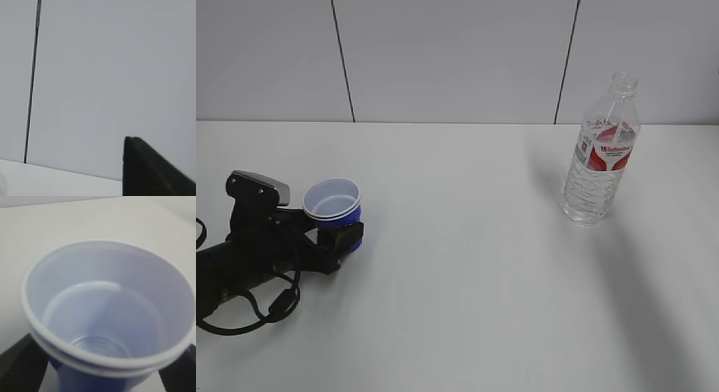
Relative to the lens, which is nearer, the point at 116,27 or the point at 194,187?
the point at 194,187

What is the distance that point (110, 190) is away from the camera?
543 millimetres

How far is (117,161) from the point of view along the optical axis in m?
0.554

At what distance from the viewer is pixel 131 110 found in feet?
1.676

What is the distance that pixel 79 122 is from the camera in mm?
521

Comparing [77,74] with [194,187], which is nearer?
[194,187]

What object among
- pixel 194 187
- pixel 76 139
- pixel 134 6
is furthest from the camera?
pixel 76 139

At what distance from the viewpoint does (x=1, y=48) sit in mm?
466

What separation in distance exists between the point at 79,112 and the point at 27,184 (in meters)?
0.133

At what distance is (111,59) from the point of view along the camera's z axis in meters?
0.474

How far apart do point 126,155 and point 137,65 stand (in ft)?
1.212

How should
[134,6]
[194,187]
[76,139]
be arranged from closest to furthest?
[194,187] → [134,6] → [76,139]

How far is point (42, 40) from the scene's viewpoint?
1.511 feet

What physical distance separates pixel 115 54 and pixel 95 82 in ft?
0.162

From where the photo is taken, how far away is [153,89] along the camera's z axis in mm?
495

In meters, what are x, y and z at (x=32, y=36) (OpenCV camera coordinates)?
(-0.087, -0.082, 0.458)

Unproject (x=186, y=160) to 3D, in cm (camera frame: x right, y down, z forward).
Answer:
(13.0, 9.2, 55.0)

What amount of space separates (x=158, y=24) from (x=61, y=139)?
22.1 centimetres

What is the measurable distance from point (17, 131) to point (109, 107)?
0.148 meters

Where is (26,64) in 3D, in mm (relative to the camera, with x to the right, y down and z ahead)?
(-99, -46, 478)

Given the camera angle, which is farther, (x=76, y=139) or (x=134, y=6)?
(x=76, y=139)

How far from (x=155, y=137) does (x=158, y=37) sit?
0.504ft

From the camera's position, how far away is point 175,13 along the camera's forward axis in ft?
1.464
